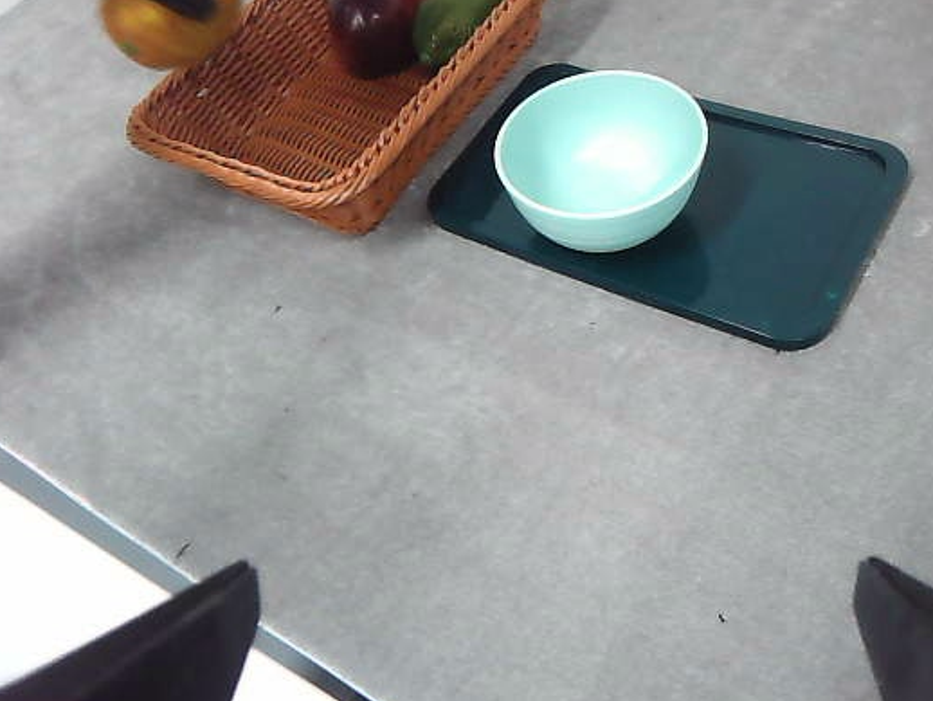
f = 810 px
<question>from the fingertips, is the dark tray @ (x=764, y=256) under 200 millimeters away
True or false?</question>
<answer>false</answer>
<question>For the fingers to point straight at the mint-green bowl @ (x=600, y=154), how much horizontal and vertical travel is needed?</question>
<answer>27 millimeters to the right, then 26 millimeters up</answer>
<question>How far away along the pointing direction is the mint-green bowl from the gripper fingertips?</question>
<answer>approximately 424 millimeters</answer>
